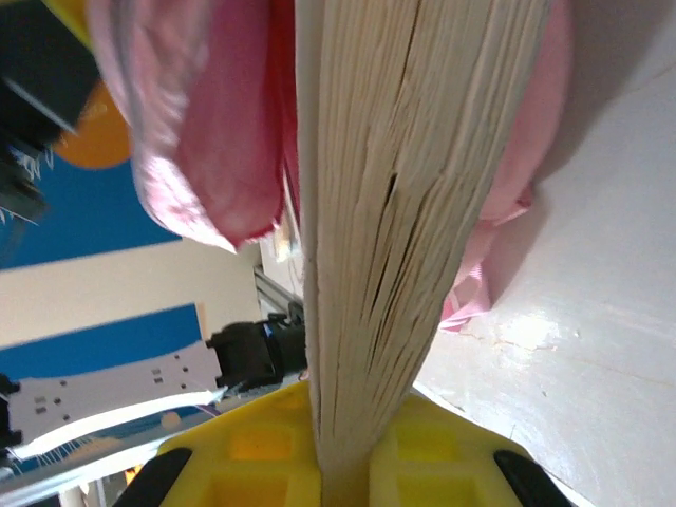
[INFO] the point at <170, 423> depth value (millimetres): 734
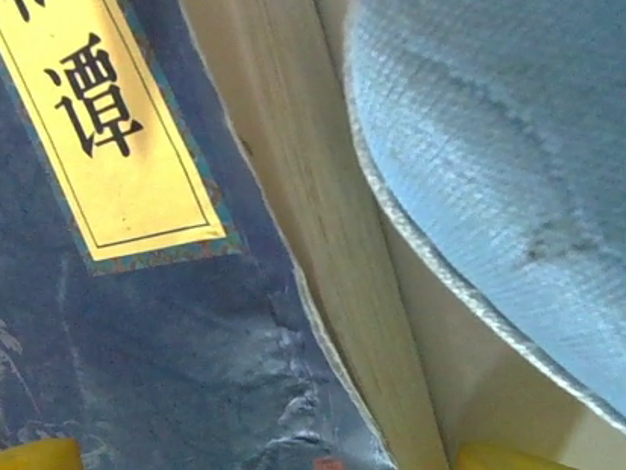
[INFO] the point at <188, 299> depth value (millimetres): 90
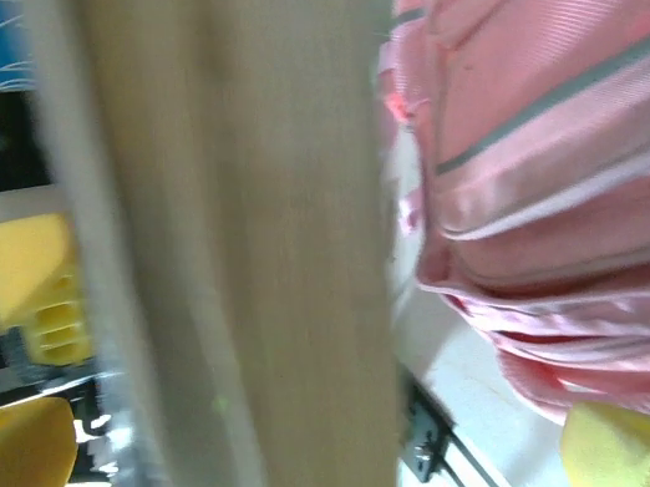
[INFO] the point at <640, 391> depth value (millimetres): 212
